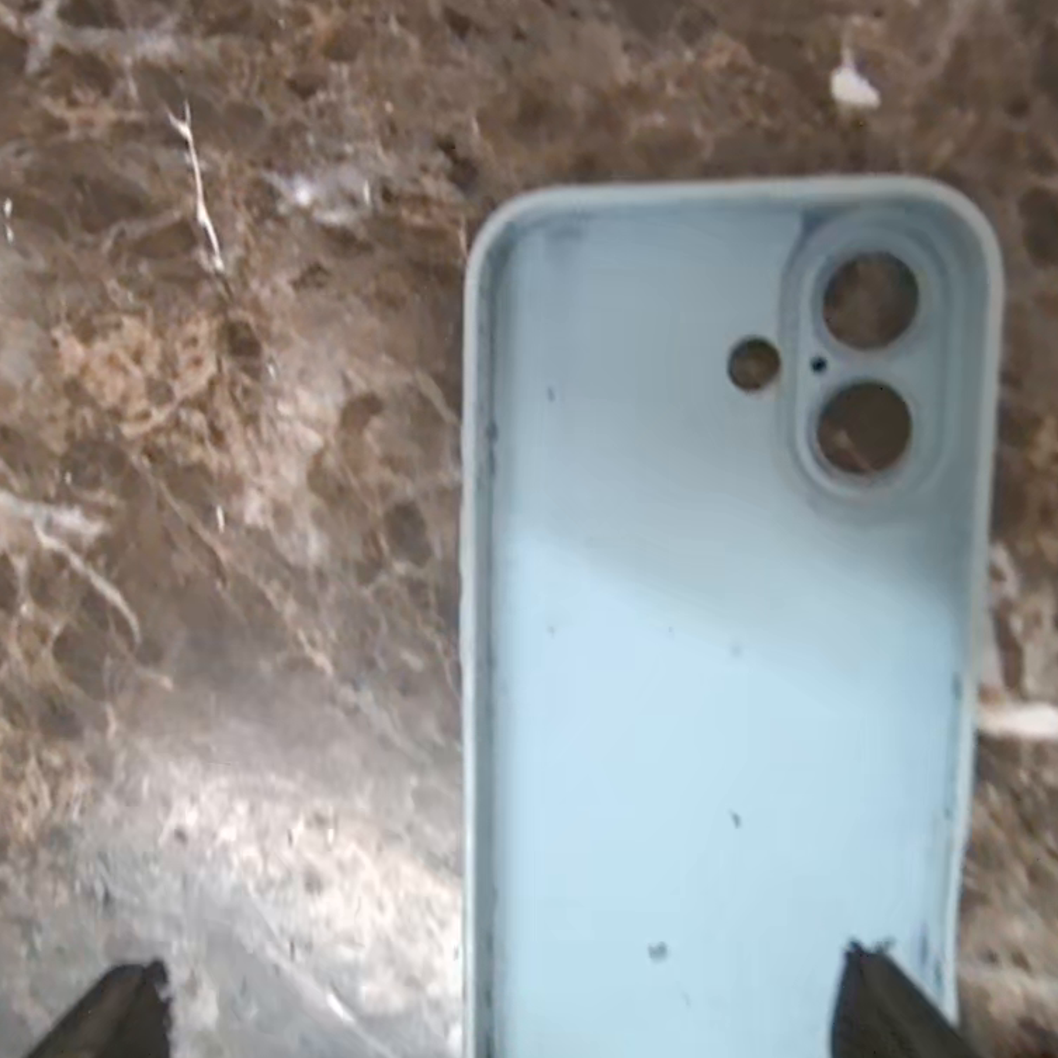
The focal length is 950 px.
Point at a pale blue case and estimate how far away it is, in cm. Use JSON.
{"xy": [721, 659], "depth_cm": 14.8}
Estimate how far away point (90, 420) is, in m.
0.166
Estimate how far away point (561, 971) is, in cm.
15.9
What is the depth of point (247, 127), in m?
0.155
